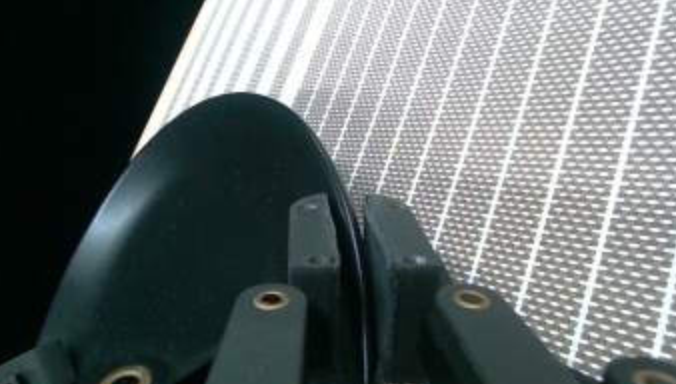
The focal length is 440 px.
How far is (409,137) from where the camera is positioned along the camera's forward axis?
141 millimetres

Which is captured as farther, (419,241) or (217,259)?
(217,259)

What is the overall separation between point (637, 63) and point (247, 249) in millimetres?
131

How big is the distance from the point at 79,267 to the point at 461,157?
205 mm

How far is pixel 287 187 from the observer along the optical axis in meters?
0.16

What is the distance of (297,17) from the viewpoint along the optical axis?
221 millimetres

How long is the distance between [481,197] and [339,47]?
0.330 feet

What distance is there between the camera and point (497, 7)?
0.458 feet

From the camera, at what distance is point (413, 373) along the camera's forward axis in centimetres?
7.8

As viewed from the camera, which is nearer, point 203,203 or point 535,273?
point 535,273

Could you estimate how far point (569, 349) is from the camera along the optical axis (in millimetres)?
90

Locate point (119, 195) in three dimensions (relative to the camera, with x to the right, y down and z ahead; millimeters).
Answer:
(-116, 2, 223)

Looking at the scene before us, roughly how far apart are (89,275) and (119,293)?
0.03m

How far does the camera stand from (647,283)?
87 millimetres

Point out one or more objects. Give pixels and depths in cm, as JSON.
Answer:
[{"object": "plate", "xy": [209, 227], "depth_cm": 18.6}, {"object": "placemat", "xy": [539, 117], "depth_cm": 11.5}]

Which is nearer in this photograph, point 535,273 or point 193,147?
point 535,273

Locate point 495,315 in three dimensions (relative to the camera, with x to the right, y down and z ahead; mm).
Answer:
(24, 19, 66)

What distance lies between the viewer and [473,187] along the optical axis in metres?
0.12
